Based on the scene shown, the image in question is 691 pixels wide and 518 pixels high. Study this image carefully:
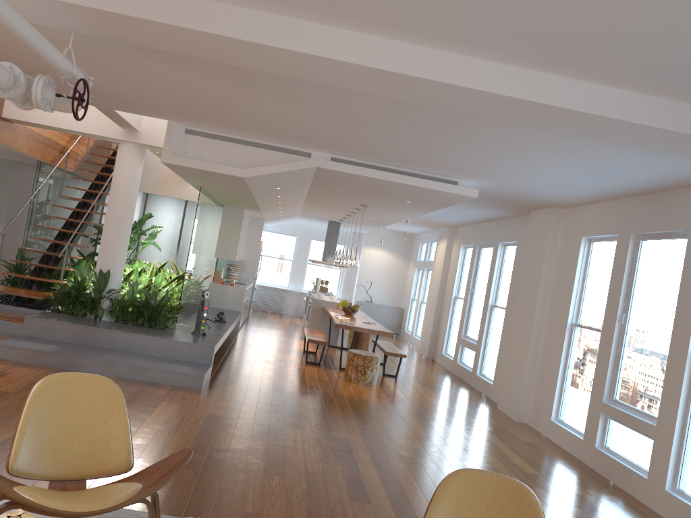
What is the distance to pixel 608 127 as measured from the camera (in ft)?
11.9

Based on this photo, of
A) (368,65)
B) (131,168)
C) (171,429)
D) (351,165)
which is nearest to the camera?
(368,65)

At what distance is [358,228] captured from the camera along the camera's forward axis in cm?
1463

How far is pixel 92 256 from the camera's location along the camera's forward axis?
33.3 feet

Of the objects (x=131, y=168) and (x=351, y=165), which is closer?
(x=351, y=165)

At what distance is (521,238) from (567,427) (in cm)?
298

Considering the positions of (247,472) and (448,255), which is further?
(448,255)

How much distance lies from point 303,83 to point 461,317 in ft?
24.3

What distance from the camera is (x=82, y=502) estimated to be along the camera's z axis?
2.48m

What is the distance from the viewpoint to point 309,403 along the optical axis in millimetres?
6483

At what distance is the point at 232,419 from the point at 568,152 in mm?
3635

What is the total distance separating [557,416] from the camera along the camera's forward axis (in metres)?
6.82

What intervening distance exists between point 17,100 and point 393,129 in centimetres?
272

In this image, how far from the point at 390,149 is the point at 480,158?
86 centimetres

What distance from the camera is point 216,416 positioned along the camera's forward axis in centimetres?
535

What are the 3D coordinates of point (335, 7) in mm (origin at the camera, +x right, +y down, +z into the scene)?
(-53, -1274, 3032)

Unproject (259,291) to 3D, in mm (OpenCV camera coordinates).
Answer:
(-2314, 880, 16092)

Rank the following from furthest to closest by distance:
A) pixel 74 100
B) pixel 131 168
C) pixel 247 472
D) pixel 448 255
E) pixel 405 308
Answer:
pixel 405 308 > pixel 448 255 > pixel 131 168 > pixel 247 472 > pixel 74 100

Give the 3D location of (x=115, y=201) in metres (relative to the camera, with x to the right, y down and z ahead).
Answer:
(-2.81, -0.70, 7.31)

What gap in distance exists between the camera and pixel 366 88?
371cm

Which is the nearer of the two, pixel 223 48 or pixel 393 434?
pixel 223 48

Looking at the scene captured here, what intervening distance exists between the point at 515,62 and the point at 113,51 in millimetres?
2702

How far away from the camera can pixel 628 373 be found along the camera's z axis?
5657mm
